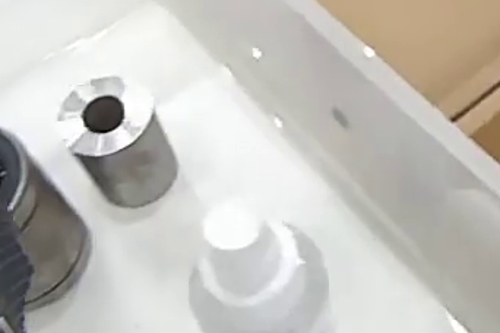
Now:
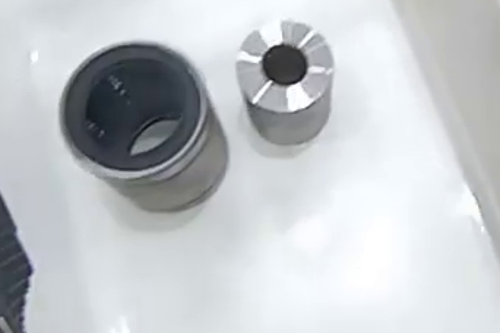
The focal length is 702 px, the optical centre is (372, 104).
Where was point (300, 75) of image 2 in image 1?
[120, 119]
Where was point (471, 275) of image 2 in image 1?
[354, 259]
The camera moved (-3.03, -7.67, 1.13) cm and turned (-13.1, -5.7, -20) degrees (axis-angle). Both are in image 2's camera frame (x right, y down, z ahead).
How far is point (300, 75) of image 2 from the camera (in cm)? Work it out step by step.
Same point in image 1: (120, 119)
Lens distortion: small
With the camera's turn undone = (120, 119) rotated by (13.1, 5.7, 20) degrees = (226, -115)
Disparity in y = -115 - 75 = -190 px
Pixels from centre = -115 - 104 = -219 px
Depth = (focal length * move down - pixels from centre * move ahead) / disparity = (702 * (-7.67) - (-219) * 1.13) / (-190) = (-5384.34 - (-247.47)) / (-190) = -5136.87 / (-190) = 27.0 cm
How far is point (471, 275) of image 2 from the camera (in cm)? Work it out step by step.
Same point in image 1: (354, 259)
Lens distortion: small
With the camera's turn undone = (354, 259) rotated by (13.1, 5.7, 20) degrees = (399, 96)
Disparity in y = 96 - 275 = -179 px
Pixels from centre = 96 - 104 = -8 px
Depth = (focal length * move down - pixels from centre * move ahead) / disparity = (702 * (-7.67) - (-8) * 1.13) / (-179) = (-5384.34 - (-9.04)) / (-179) = -5375.3 / (-179) = 30.0 cm
